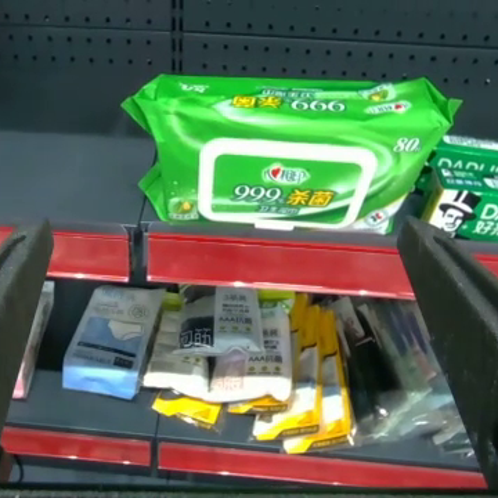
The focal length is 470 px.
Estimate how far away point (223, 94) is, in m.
0.316
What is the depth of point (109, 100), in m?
0.539
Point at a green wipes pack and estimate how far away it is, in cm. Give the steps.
Location: (281, 152)
Edge pixels: (156, 152), (427, 155)
Size in the image = √((427 − 156)² + (155 − 152)²) = 271 px
True size ≈ 17.8 cm
Depth = focal length × true size / size in the image = 470 × 17.8 / 271 = 30.9 cm
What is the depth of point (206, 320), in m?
0.717
